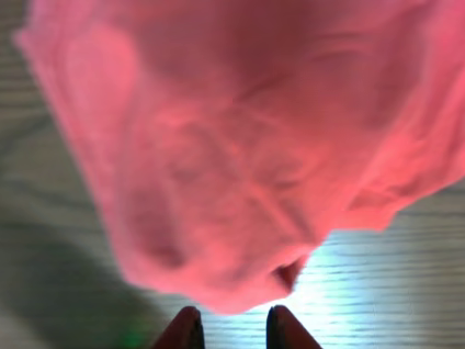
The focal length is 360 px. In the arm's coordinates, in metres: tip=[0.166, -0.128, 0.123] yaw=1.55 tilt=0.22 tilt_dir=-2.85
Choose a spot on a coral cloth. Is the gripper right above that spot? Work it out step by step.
Coral cloth: pixel (268, 119)
Going straight down, the gripper lands at: (247, 210)
Gap right in the image ≈ 0.011 m
Gap up in the image ≈ 0.050 m
Image right, in the arm's axes = (cos(yaw), sin(yaw)) = (cos(1.55), sin(1.55)) = (0.021, 1.000)
Image up, in the arm's axes = (-sin(yaw), cos(yaw)) = (-1.000, 0.021)
Move = gap right × image right + gap up × image up = 0.011 × (0.021, 1.000) + 0.050 × (-1.000, 0.021) = (-0.050, 0.012) m
Target = tip + move = (0.166, -0.128) + (-0.050, 0.012) = (0.116, -0.116) m
Length of the move = √((-0.050)² + 0.012²) = 0.051 m
Lined up (within 0.02 m)? 0.051 ≥ 0.02, so no
